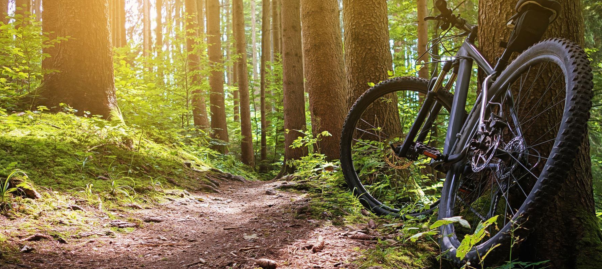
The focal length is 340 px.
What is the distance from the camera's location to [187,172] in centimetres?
611

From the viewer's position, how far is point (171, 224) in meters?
3.45

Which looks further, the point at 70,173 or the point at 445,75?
the point at 70,173

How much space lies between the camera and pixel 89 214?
10.5 feet

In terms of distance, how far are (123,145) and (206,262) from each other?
3.57m

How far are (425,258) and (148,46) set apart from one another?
26606 millimetres

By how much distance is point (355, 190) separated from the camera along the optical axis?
3566 mm

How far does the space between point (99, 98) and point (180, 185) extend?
215 cm

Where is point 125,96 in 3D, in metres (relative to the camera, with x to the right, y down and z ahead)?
(-3.59, -0.78, 7.09)

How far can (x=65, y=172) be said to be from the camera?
381cm

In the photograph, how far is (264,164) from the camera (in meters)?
12.5

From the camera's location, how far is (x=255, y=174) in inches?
444

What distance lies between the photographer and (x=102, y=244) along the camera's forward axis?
2641mm

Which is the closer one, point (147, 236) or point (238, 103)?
point (147, 236)

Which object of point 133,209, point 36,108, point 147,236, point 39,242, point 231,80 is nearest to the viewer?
point 39,242

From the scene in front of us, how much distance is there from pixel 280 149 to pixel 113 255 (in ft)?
38.8

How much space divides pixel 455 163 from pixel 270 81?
12.9 m

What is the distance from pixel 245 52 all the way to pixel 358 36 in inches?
349

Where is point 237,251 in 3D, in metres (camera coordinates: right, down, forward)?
(-0.45, 0.83, 2.46)

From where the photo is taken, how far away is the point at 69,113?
5351mm

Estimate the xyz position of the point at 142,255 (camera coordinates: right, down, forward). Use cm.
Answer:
(-114, 88, 250)

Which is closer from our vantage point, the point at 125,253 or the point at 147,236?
the point at 125,253

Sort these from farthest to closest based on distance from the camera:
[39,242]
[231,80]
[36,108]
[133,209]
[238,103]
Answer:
[231,80], [238,103], [36,108], [133,209], [39,242]
